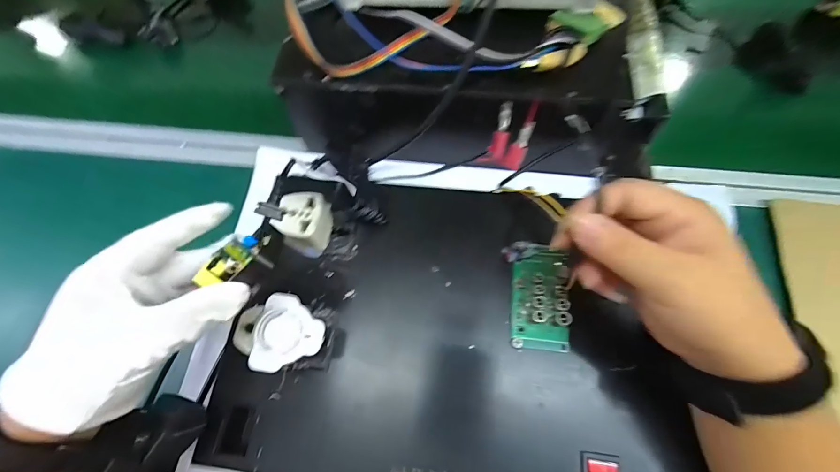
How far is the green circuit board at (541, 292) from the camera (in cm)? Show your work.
Edges: (543, 246), (540, 350)
Real size ≈ 7.7 cm
Apparent size = √((543 − 540)² + (350 − 246)²) = 104 px
Focal length ≈ 360 px
Depth = focal length × real size / apparent size = 360 × 7.7 / 104 = 26.7 cm
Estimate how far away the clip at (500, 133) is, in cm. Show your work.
Edges: (510, 101), (493, 162)
Real size ≈ 4.1 cm
Apparent size = √((510 − 493)² + (162 − 101)²) = 63 px
Depth = focal length × real size / apparent size = 360 × 4.1 / 63 = 23.4 cm
